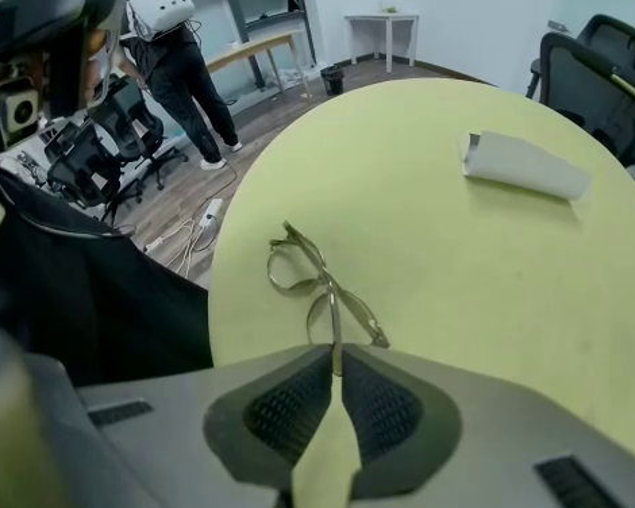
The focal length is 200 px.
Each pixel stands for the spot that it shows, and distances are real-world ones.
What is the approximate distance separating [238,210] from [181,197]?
169.7cm

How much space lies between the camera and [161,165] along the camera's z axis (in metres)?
1.876

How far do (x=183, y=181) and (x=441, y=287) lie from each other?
6.923 feet

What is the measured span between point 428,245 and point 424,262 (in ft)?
0.062

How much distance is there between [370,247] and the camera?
18.5 centimetres

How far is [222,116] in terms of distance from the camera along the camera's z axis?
136.9 centimetres

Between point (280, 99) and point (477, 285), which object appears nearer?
point (477, 285)

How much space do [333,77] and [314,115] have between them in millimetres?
2068

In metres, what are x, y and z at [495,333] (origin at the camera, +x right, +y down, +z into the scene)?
(0.141, 0.066, 0.124)

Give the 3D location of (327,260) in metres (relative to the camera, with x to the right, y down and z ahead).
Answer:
(0.009, 0.006, 0.189)

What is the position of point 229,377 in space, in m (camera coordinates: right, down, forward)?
(-0.034, 0.047, 0.069)

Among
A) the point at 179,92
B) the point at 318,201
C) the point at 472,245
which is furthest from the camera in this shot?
the point at 179,92

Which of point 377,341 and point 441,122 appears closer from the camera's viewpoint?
point 377,341

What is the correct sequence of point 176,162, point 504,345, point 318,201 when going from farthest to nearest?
point 176,162
point 318,201
point 504,345

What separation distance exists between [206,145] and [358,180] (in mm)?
1669

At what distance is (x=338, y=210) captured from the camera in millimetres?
213

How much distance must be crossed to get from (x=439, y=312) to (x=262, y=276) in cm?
16.2

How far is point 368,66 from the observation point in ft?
7.104

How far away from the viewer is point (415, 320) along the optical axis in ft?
0.482

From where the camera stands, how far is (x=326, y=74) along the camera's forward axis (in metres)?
1.661

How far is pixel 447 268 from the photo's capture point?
158 mm

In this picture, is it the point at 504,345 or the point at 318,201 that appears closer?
the point at 504,345

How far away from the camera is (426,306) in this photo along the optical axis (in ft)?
0.491
